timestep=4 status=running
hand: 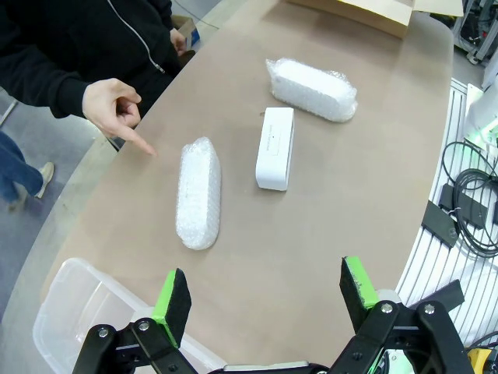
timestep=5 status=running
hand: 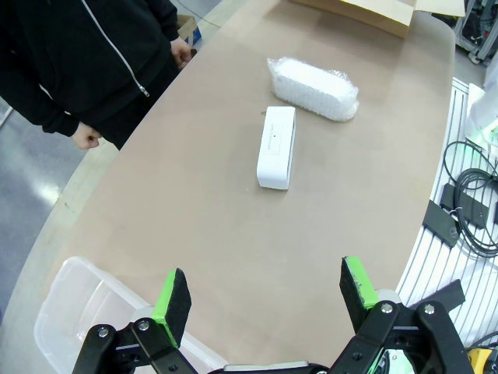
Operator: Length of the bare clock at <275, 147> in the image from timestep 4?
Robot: 139 millimeters.
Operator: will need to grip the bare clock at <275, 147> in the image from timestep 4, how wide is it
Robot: 52 millimeters.
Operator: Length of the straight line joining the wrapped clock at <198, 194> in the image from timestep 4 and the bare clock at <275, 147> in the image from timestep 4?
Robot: 140 millimeters.
